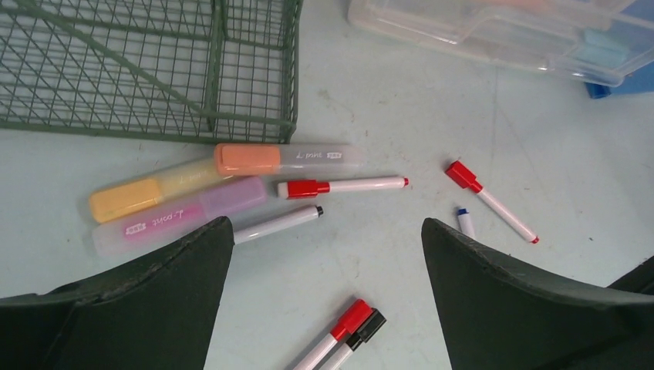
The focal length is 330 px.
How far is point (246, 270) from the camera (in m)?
0.246
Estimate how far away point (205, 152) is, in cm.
26.2
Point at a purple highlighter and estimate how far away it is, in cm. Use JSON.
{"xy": [155, 227], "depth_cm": 22.5}
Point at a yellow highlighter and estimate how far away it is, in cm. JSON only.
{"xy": [123, 200], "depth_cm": 22.4}
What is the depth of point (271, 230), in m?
0.250
